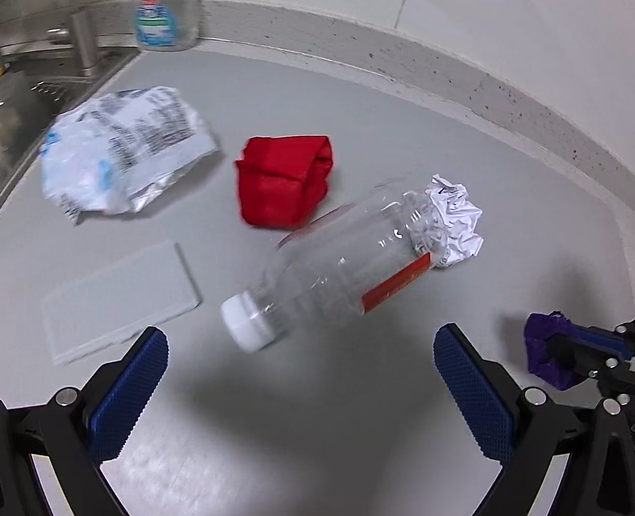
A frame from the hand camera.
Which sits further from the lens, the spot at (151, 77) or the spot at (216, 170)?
The spot at (151, 77)

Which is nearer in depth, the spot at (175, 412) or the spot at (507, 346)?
The spot at (175, 412)

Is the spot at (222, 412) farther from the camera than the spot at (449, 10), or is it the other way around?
The spot at (449, 10)

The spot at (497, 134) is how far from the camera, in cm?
33 centimeters

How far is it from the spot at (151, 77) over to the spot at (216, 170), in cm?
17 centimeters

